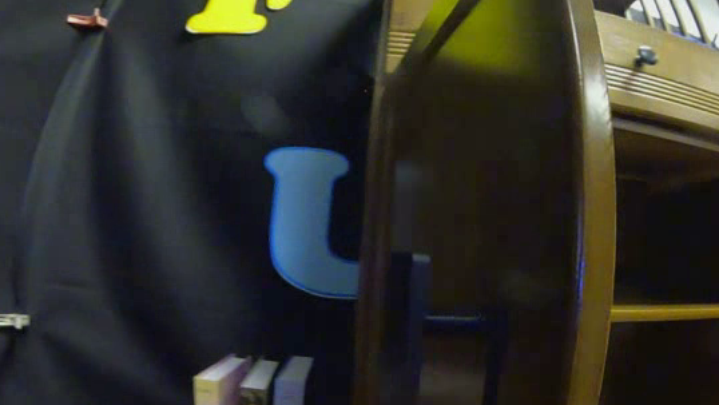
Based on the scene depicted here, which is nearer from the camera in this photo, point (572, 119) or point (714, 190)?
point (572, 119)

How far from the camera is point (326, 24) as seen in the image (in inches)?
35.51

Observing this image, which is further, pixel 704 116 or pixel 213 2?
pixel 213 2

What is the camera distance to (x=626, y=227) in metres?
0.710

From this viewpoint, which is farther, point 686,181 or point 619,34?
point 686,181

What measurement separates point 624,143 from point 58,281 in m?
1.012

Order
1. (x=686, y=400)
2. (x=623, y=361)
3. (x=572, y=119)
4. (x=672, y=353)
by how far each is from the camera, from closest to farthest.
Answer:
(x=572, y=119), (x=686, y=400), (x=672, y=353), (x=623, y=361)

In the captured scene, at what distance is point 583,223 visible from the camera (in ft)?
0.325

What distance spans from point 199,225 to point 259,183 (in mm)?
147

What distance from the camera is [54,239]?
71.9 centimetres

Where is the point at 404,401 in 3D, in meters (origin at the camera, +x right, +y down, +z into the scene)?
(0.012, 0.061, 0.103)

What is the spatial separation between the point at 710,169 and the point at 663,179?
15.6 centimetres

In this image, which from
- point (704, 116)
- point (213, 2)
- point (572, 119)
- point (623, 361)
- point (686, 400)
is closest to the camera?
point (572, 119)

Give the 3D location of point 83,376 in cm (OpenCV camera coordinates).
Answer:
(-57.5, 38.2, 67.5)

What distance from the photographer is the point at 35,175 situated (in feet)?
2.361

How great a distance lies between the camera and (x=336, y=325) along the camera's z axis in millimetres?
784

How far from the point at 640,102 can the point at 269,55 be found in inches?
28.89

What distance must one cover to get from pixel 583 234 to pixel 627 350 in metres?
0.831

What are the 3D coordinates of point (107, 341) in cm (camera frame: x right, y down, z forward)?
(-50.8, 29.7, 70.4)

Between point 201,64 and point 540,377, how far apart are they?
3.059 feet

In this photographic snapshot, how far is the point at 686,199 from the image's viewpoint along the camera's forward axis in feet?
1.938

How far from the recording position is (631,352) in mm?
690

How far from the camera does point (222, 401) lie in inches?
17.10
